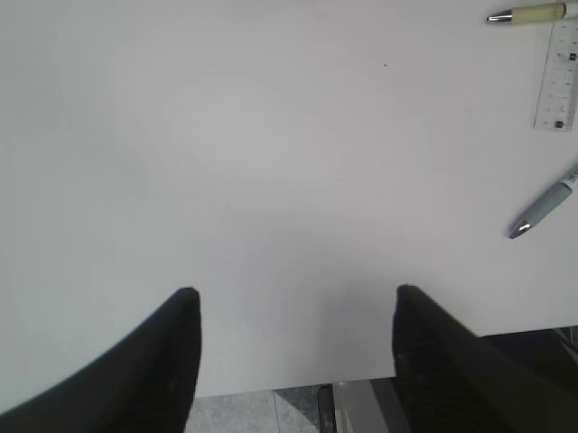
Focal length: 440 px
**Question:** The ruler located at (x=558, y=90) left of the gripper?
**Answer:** no

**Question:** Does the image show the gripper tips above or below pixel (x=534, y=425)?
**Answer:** above

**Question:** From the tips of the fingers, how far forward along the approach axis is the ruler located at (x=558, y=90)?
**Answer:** 24.9 cm

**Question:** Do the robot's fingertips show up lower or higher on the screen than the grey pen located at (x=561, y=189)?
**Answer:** lower

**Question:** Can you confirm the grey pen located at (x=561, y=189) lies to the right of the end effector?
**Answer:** yes

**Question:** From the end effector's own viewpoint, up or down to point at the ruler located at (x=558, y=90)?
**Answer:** up

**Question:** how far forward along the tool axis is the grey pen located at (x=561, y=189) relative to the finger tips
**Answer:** 21.8 cm

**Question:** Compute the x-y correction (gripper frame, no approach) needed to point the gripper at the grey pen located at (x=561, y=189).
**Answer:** right by 20.0 cm; down by 3.9 cm

